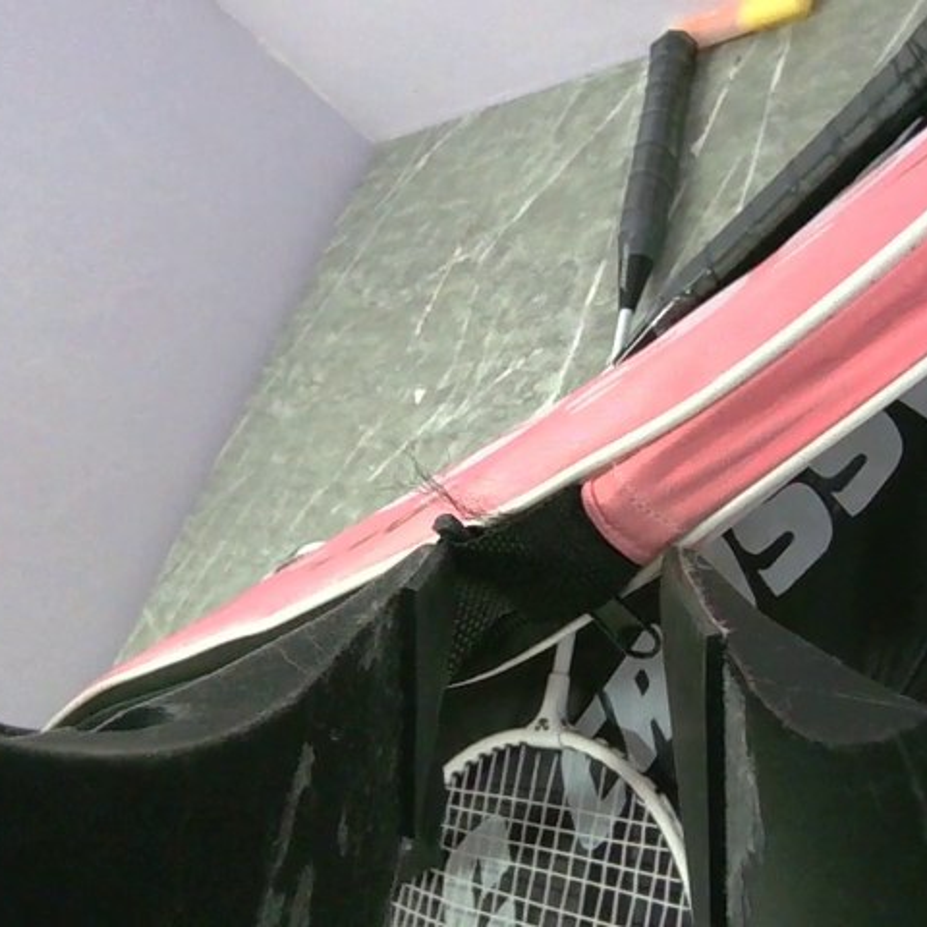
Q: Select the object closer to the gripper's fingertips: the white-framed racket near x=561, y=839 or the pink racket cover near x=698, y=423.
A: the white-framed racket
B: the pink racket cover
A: B
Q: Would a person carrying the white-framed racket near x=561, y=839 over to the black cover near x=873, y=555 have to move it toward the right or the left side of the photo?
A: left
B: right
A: B
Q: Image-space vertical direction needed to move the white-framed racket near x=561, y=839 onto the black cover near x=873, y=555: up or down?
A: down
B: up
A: B
